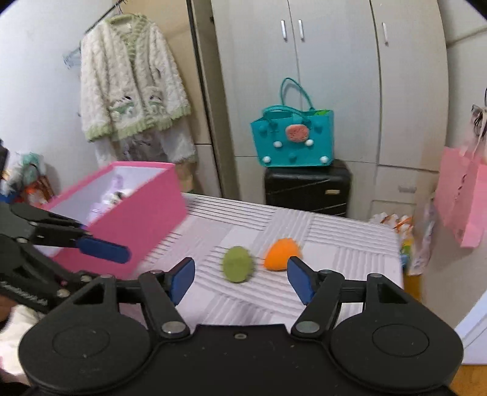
nearer the camera? the orange sponge at pixel [278, 256] or the pink box at pixel [148, 215] the orange sponge
Planning a pinch grasp on the green sponge at pixel [237, 263]: how wide is it? 4.0cm
How far does the camera sit from the green sponge at pixel [237, 263]? 27.8cm
